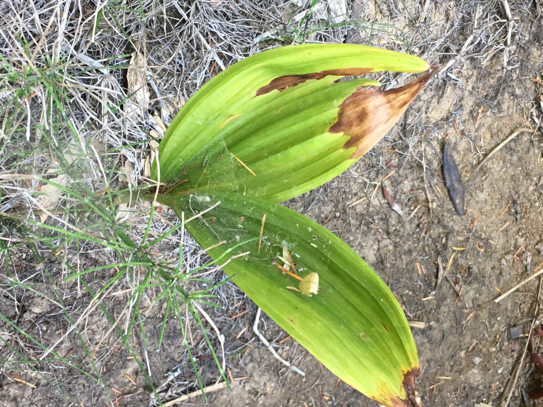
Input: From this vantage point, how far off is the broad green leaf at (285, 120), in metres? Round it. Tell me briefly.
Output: Estimated at 0.26 meters.
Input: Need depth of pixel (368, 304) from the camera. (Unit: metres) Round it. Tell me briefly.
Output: I'd estimate 0.24 meters.
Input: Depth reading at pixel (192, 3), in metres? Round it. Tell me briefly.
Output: 0.32 meters from the camera.
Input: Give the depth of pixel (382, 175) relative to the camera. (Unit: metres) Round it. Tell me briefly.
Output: 0.39 meters, roughly.
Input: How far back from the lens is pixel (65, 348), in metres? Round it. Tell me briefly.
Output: It's about 0.33 meters away.
